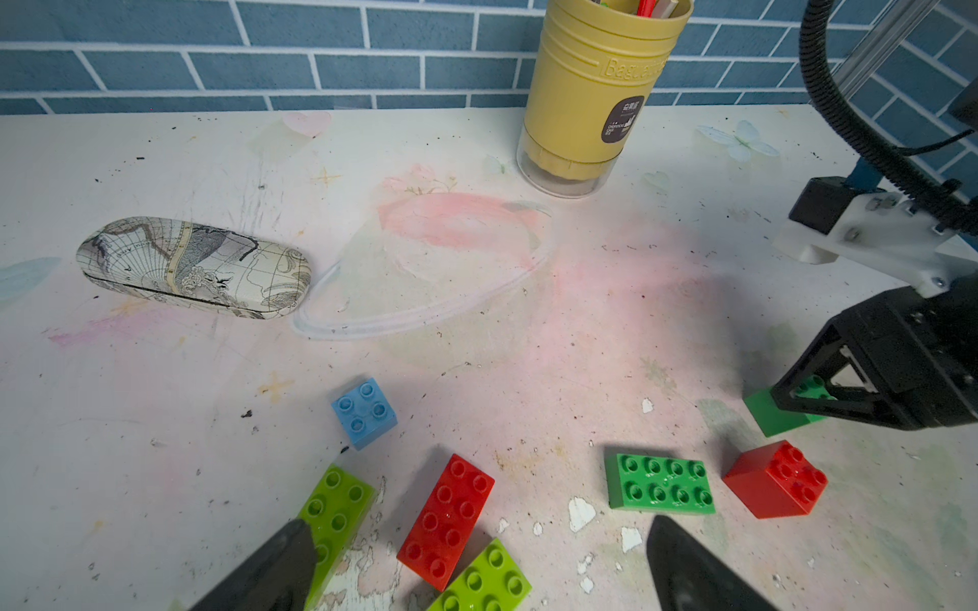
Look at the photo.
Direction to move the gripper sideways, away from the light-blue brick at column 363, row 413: right.
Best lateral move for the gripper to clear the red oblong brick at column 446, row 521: right.
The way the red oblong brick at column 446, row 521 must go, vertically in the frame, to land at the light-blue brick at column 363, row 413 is up.
